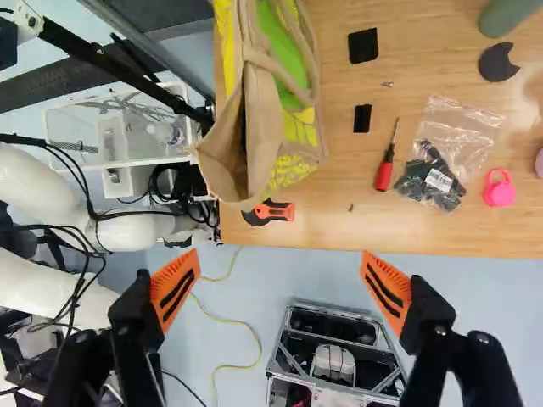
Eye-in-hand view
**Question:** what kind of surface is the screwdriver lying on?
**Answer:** a light wooden tabletop

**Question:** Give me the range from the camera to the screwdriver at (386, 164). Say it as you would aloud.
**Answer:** Forty-five centimetres.

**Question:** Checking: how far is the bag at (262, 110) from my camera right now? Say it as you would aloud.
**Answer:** Twenty-five centimetres.

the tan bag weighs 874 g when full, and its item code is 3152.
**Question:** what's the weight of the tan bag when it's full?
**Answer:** the tan bag weighs 874 g when full.

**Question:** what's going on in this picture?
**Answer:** a gripper with orange fingertips is held near a wooden tabletop that has a tan bag, a screwdriver, a clear plastic bag of dark parts and a few small items on it, with cables and other equipment around it.

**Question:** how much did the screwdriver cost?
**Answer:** i can't tell its price from a photo.

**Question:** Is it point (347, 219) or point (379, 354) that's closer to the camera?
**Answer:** Point (347, 219).

